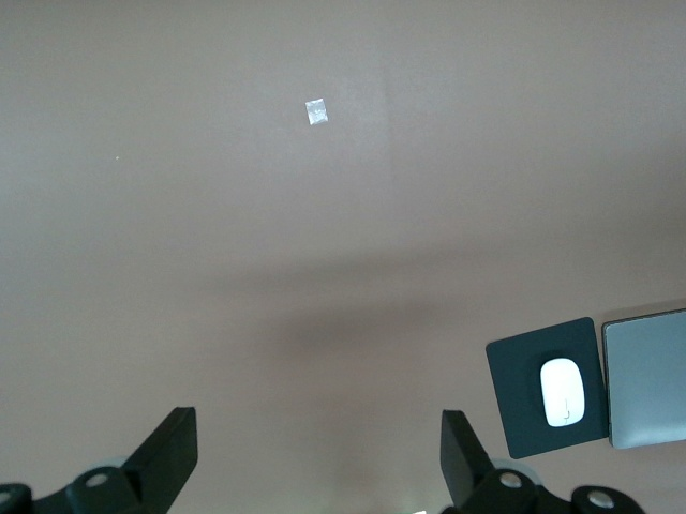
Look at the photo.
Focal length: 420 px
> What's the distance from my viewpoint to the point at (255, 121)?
55.4 cm
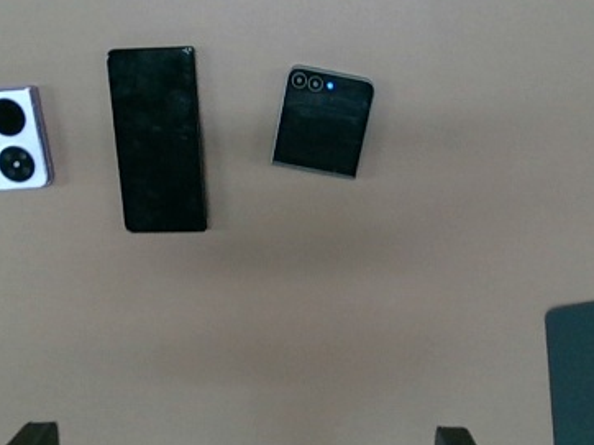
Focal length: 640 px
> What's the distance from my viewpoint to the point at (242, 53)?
51.2 cm
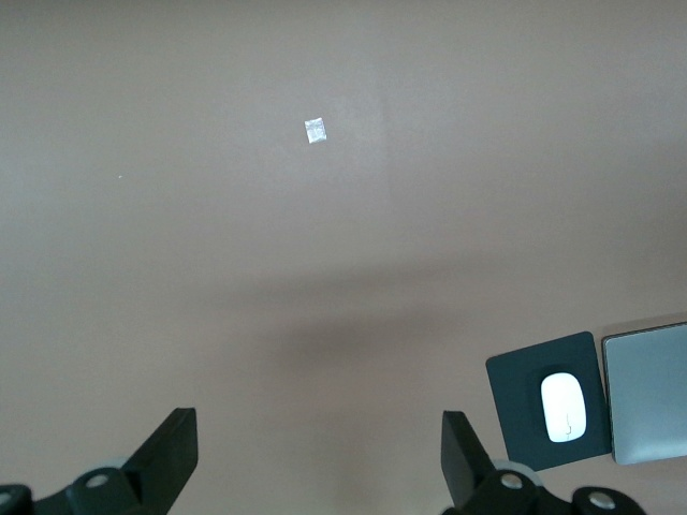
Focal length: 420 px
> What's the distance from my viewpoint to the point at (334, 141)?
56.5 cm
